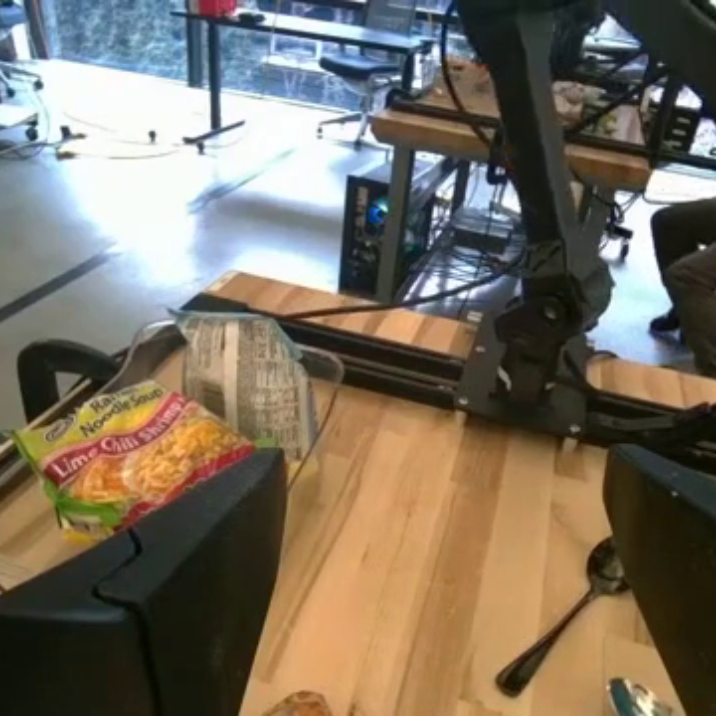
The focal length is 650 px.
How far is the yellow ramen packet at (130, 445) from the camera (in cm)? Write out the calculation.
Actual size ≈ 11.5 cm
Opposite edges: (46, 493), (202, 405)
Size in the image = √((202 - 46)² + (493 - 405)²) = 179 px
Depth = focal length · actual size / size in the image = 650 · 11.5 / 179 = 41.8 cm
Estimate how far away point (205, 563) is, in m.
0.07
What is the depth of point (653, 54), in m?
0.46
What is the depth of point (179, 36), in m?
4.81
